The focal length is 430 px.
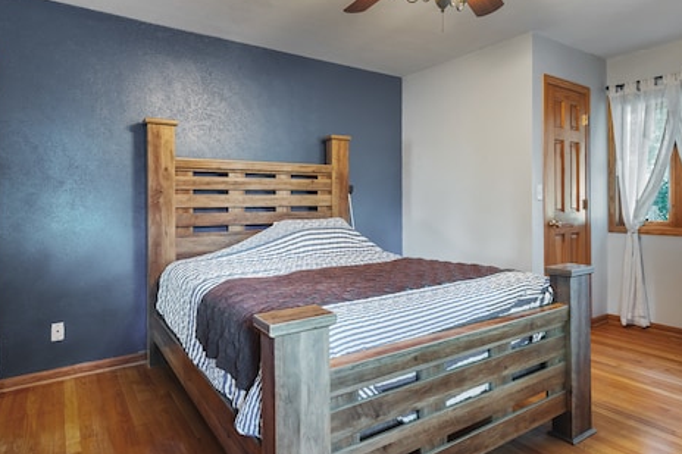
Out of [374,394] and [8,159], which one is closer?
[374,394]

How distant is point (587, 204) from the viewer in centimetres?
368

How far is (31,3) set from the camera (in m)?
2.70

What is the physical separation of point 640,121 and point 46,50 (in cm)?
450

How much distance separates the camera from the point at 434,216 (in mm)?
4041

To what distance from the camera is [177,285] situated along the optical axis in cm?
250

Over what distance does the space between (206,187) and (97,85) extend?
37.5 inches

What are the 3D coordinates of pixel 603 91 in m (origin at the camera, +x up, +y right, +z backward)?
(1.24, 2.41, -3.77)

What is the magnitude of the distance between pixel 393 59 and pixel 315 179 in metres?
1.31

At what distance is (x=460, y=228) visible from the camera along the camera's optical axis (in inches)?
149

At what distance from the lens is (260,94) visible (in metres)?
3.53

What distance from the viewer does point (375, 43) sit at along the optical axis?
3394 millimetres

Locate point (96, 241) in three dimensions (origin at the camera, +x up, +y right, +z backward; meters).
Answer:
(-0.09, -1.63, -2.96)

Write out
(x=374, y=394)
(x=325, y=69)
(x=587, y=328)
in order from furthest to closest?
(x=325, y=69), (x=587, y=328), (x=374, y=394)

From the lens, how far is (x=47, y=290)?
2825 mm

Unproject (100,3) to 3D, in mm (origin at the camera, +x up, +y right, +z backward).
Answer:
(1435, -1532, -2773)

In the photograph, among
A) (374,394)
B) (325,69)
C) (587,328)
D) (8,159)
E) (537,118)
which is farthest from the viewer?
(325,69)

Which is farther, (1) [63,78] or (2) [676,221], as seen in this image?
(2) [676,221]

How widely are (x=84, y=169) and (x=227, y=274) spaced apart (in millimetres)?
1363

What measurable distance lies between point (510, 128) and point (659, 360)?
1962 millimetres

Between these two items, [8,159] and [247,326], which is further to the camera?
[8,159]

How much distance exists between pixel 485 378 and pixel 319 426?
2.49 feet

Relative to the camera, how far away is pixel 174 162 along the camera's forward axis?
301 centimetres
